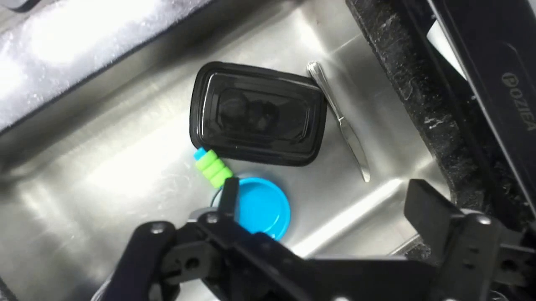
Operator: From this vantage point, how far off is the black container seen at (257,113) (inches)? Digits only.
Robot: 18.0
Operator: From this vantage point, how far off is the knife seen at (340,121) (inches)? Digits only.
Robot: 20.5
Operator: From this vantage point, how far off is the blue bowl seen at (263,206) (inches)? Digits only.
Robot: 20.7
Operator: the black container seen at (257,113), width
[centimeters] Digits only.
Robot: 14.5
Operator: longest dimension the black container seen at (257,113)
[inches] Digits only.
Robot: 8.3
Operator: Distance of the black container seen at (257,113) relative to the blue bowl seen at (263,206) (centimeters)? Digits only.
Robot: 16.7
